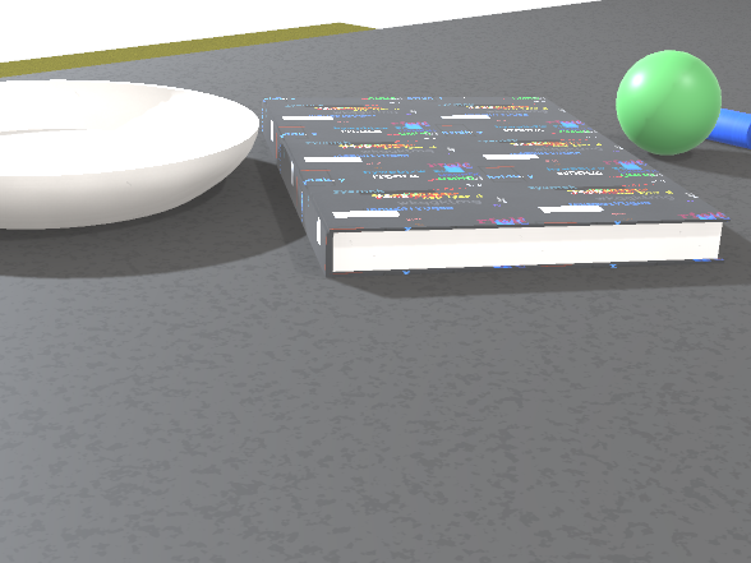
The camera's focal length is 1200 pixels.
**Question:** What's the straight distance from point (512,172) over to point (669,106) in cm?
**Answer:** about 10 centimeters

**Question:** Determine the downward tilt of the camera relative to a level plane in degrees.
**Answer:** about 20 deg

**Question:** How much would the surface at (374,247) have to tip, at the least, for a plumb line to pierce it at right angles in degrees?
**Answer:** about 90 deg

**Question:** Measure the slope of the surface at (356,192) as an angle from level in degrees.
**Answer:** about 0 deg

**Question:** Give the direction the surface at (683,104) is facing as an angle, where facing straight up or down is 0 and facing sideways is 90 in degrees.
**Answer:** about 79 deg

